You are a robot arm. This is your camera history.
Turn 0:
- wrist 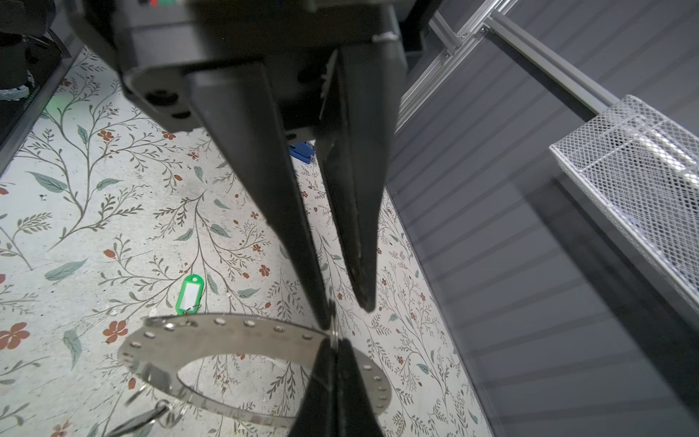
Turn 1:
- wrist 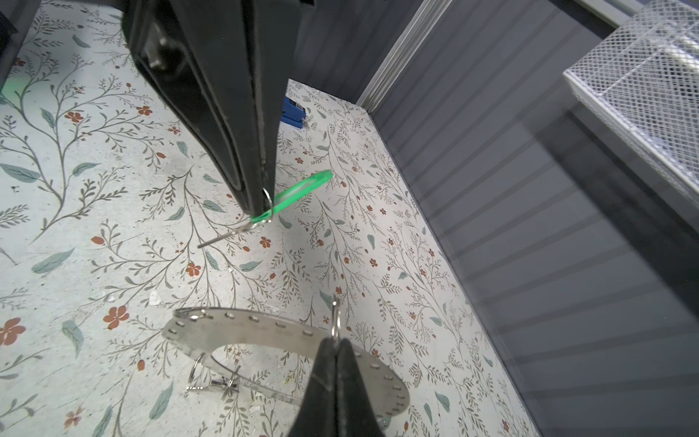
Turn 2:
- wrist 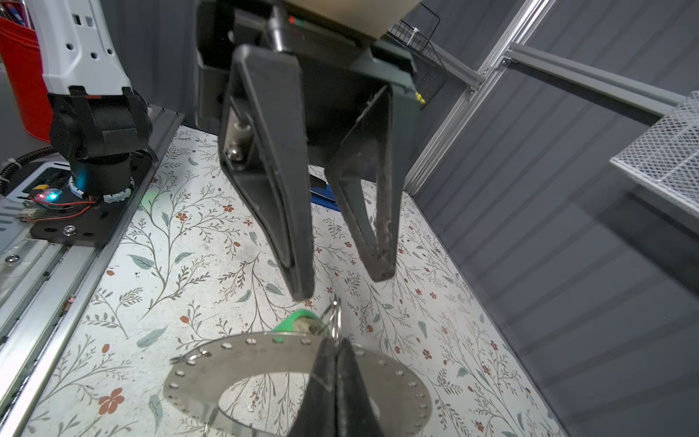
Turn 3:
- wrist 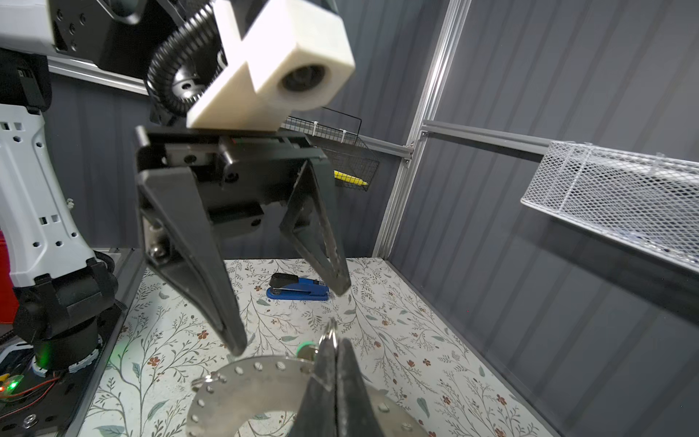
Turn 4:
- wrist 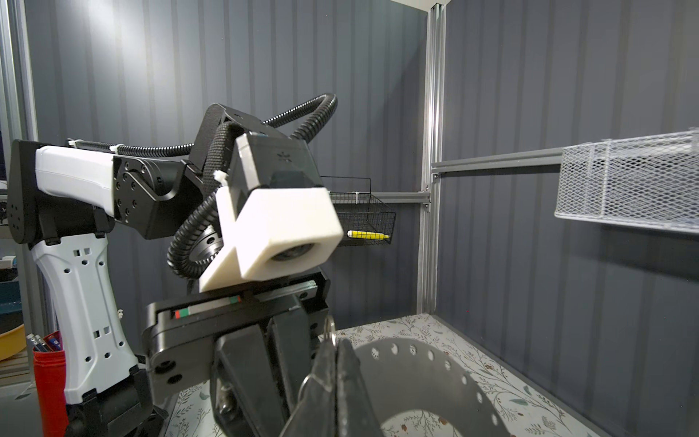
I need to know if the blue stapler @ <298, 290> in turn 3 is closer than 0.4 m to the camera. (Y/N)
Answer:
N.
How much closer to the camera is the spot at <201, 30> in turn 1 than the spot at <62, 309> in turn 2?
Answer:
0.184 m.
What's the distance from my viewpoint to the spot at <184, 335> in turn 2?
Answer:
~0.286 m.
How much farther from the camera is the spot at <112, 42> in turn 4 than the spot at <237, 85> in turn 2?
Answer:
0.461 m.
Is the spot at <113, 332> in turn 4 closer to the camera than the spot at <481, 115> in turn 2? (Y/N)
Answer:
Y.
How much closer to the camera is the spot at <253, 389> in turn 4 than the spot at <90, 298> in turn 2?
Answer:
0.166 m.
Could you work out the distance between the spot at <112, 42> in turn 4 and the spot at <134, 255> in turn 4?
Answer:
~0.461 m.
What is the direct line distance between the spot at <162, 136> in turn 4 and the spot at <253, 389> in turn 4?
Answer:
~0.661 m.
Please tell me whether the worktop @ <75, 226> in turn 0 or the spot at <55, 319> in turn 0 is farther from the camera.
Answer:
The worktop @ <75, 226> in turn 0.
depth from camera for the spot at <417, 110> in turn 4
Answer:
~0.818 m.
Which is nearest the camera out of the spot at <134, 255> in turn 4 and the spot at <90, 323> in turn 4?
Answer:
The spot at <90, 323> in turn 4.
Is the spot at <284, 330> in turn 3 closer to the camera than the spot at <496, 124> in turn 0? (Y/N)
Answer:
Y.
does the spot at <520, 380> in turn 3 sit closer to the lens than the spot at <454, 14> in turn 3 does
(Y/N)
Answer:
Y.
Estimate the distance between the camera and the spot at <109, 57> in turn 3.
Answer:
~0.169 m.
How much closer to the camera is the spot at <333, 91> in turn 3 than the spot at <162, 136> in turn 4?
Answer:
0.482 m.
